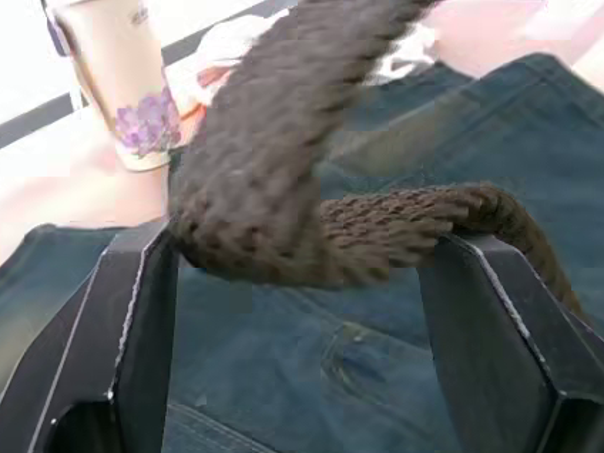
[INFO] the surface at (593, 212) distance to camera (m): 0.325
[INFO] the surface at (539, 177) distance to camera (m): 0.355
[INFO] the surface at (137, 371) distance to camera (m): 0.065
[INFO] the surface at (235, 244) distance to camera (m): 0.077
[INFO] the surface at (143, 118) distance to camera (m): 0.478
[INFO] the surface at (24, 295) distance to camera (m): 0.374
[INFO] the surface at (268, 227) depth value (m): 0.075
